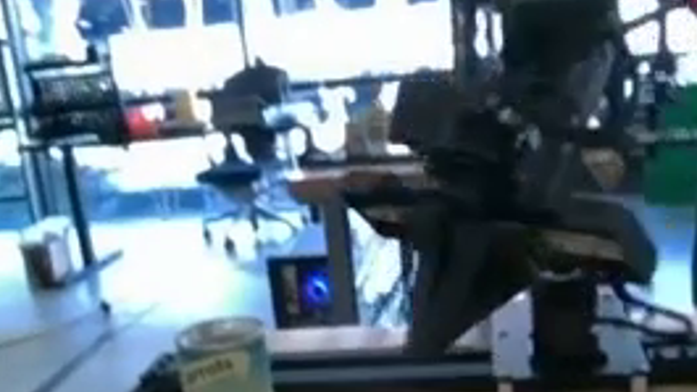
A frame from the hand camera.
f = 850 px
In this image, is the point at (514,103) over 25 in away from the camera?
No.
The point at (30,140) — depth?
Roughly 4.164 m.
